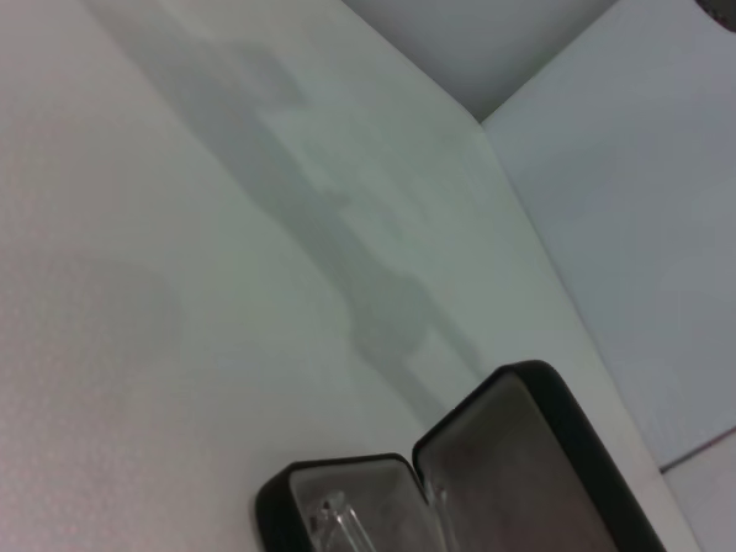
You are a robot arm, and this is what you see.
Locate the case and estimate the distance from the camera (centimeters). (501, 468), 23.0 centimeters
How far does the spot at (324, 10) lie from the point of view of this shot? The spot at (324, 10) sits about 58.4 centimeters away.
